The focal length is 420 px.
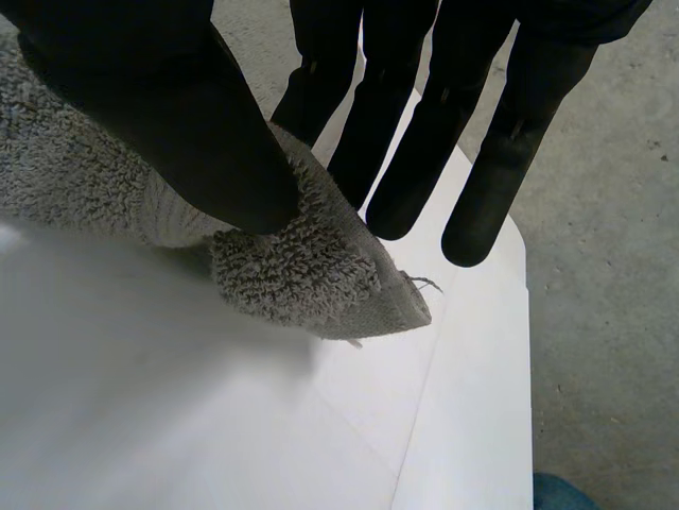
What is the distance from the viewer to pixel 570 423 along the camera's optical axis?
2.617ft

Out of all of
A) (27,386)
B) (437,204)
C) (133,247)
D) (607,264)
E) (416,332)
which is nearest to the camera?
(27,386)

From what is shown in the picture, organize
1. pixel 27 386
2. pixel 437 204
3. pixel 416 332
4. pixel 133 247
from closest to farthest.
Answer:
pixel 27 386
pixel 133 247
pixel 416 332
pixel 437 204

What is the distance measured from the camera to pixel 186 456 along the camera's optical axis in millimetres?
151

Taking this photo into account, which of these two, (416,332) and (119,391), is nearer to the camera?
(119,391)

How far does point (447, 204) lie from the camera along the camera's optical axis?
47.3 centimetres

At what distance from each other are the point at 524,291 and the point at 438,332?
0.26 meters

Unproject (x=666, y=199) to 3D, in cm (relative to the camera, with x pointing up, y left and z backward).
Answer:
(7.3, -46.5, -58.1)

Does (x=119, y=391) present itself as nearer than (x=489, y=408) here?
Yes

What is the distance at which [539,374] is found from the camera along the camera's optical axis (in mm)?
777

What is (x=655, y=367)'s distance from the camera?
68.9cm

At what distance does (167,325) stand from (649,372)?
815 mm

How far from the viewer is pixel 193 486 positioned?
0.15m

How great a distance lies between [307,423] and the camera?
193mm

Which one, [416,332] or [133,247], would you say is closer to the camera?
[133,247]

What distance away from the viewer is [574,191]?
24.55 inches

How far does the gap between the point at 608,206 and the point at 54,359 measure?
69.7cm

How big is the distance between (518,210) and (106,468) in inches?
26.03

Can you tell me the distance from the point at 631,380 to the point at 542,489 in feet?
1.34

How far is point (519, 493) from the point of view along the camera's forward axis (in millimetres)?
290

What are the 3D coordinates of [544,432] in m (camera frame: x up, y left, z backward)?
(-0.362, -0.418, -0.828)

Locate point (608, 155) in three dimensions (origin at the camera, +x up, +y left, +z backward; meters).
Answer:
(0.136, -0.386, -0.586)

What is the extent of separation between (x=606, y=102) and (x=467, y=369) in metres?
0.46
